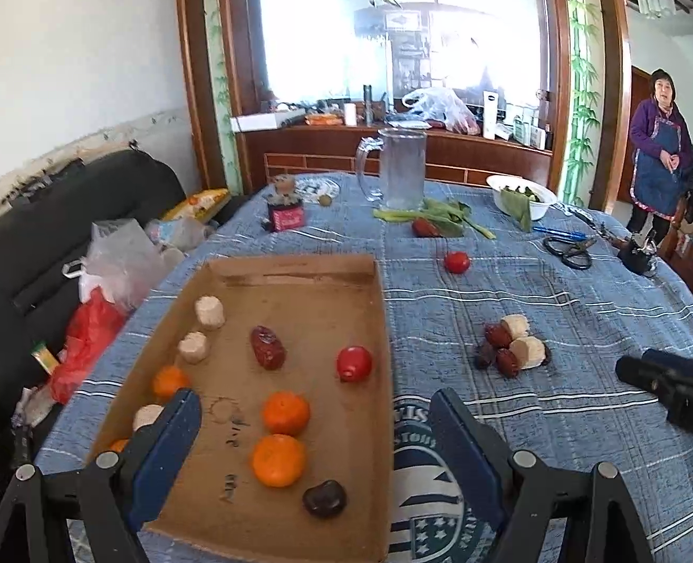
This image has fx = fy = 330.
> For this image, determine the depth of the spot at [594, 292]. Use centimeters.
35.4 centimeters
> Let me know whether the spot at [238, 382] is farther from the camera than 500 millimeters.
no
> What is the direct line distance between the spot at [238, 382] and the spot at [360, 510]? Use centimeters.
14.5 centimeters
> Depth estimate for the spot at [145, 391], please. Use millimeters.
223 millimeters
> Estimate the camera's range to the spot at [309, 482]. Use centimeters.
18.3 centimeters
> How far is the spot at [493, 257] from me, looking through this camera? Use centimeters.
40.1 centimeters
